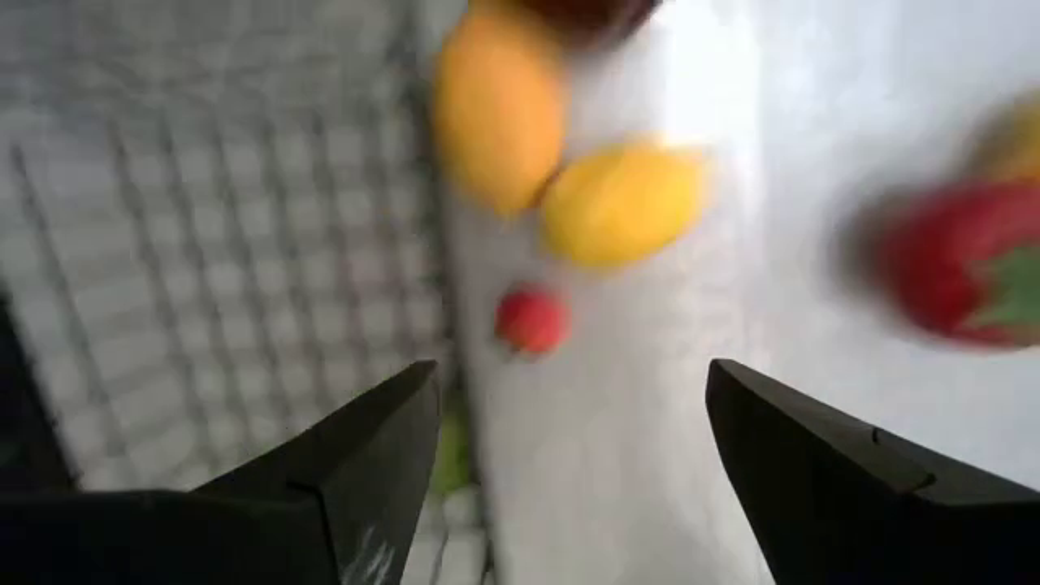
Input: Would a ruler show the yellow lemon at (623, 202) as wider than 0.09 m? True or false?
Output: False
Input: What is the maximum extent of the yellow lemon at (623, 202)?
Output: About 0.068 m
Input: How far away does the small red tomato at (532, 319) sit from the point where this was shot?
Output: About 0.232 m
